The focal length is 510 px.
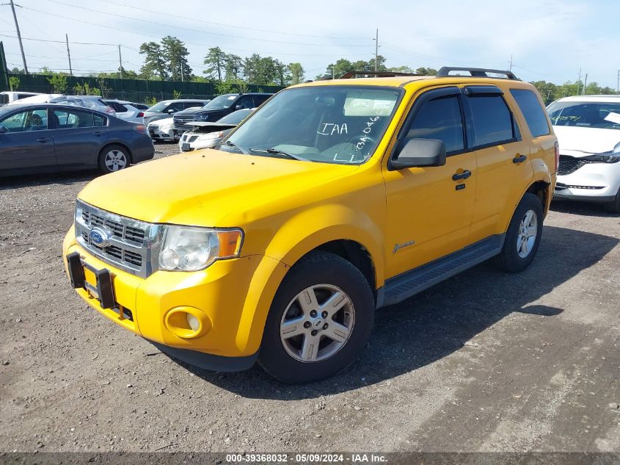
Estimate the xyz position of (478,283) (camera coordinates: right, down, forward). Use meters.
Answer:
(1.65, 0.50, 4.96)

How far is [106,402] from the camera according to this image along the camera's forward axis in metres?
2.99

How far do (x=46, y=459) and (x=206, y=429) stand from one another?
79 centimetres

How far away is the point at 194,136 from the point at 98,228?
8416mm

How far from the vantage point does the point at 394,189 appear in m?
3.44

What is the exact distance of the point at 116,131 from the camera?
418 inches

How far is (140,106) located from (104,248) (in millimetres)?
24089

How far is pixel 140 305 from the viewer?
2729 millimetres

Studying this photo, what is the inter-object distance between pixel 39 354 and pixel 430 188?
9.84 feet

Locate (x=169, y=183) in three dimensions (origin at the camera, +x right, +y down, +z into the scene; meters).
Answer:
(-0.87, -0.31, 3.16)

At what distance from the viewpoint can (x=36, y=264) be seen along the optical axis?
17.2ft

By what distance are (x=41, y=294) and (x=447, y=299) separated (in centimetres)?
362

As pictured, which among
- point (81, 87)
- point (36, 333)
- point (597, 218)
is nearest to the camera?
point (36, 333)

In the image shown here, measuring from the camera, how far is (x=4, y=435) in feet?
8.85

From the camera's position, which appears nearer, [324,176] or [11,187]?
[324,176]

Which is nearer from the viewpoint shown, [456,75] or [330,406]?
[330,406]

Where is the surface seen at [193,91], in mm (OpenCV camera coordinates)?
(-12120, -14635, 52625)

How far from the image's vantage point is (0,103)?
20.4 metres

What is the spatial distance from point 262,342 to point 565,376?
2.00 meters

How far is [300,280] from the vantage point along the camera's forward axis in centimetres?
288

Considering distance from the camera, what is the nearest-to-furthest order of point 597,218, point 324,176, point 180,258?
point 180,258 < point 324,176 < point 597,218

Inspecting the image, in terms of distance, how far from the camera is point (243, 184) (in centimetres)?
303

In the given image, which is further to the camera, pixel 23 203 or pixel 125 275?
pixel 23 203
